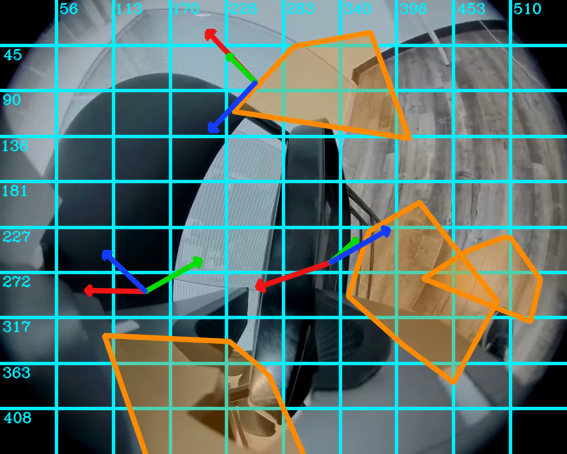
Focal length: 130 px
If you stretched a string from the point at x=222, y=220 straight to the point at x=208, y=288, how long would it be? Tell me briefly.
Roughly 56.9 cm.

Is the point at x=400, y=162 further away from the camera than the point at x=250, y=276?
No.

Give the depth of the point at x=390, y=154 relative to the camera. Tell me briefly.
Maybe 62.0 cm.

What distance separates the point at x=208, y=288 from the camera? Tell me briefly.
That's 91.8 cm.

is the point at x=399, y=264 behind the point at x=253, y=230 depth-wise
No.

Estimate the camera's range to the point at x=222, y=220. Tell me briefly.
It's 84.8 cm away.

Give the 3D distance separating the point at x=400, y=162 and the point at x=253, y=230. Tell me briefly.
Close to 102.7 cm.

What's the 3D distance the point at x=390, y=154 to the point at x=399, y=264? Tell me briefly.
approx 63.1 cm

